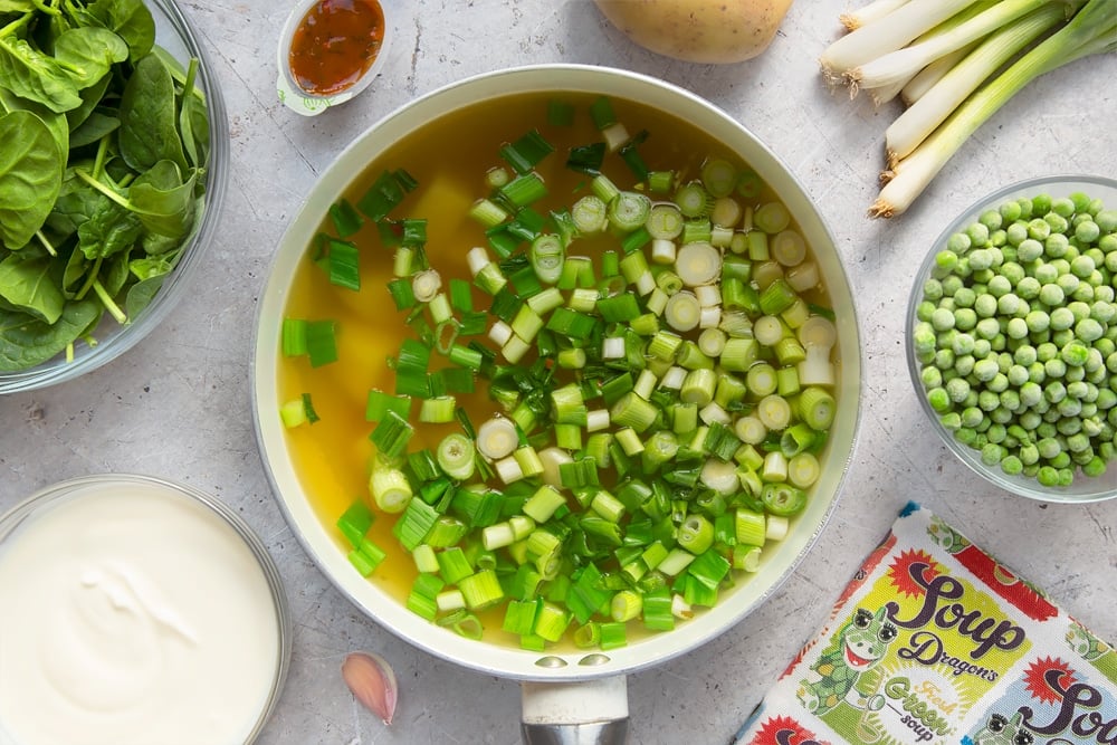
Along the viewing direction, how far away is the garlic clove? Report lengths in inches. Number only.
20
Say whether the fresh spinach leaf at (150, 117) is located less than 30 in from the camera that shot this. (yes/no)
Yes.
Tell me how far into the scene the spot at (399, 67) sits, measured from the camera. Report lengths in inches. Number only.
20
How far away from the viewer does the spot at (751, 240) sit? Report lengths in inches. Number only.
19
